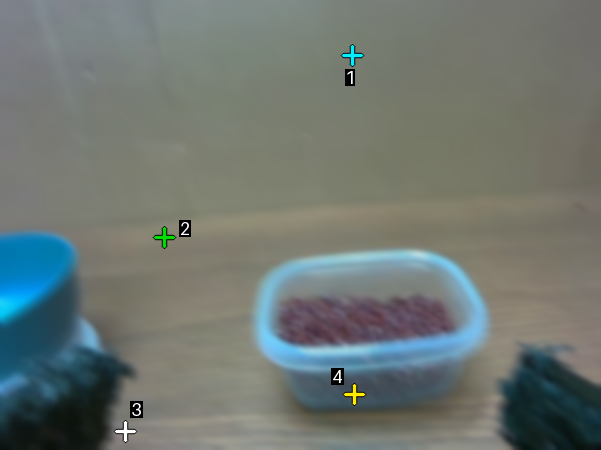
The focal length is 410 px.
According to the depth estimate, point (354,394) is eleven inches from the camera.
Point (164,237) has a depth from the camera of twenty-three inches.
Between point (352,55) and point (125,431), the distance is nineteen inches.
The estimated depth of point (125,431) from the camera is twelve inches.
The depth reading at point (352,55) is twenty-one inches.
